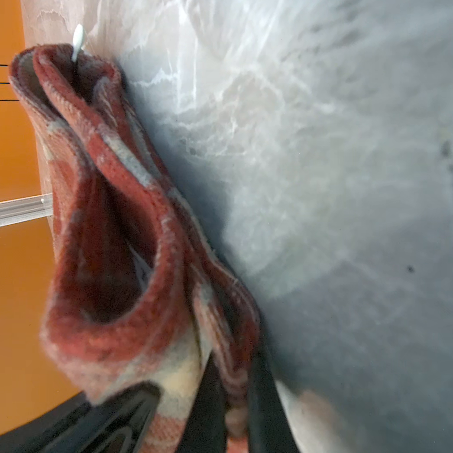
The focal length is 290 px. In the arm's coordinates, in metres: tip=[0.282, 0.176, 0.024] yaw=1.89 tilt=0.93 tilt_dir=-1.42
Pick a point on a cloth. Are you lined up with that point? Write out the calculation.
Cloth: pixel (147, 308)
Spot straight below the gripper: (258, 346)
Gap right in the picture ≈ -0.007 m
Gap up in the picture ≈ 0.027 m
Picture right, in the arm's axes = (cos(yaw), sin(yaw)) = (cos(1.89), sin(1.89)) = (-0.314, 0.949)
Picture up, in the arm's axes = (-sin(yaw), cos(yaw)) = (-0.949, -0.314)
Move = gap right · picture right + gap up · picture up = -0.007 · (-0.314, 0.949) + 0.027 · (-0.949, -0.314) = (-0.023, -0.015) m
Target = tip + move = (0.282, 0.176) + (-0.023, -0.015) = (0.259, 0.161) m
Distance to move = √((-0.023)² + (-0.015)²) = 0.027 m
Lined up (within 0.02 m)? 0.027 ≥ 0.02, so no
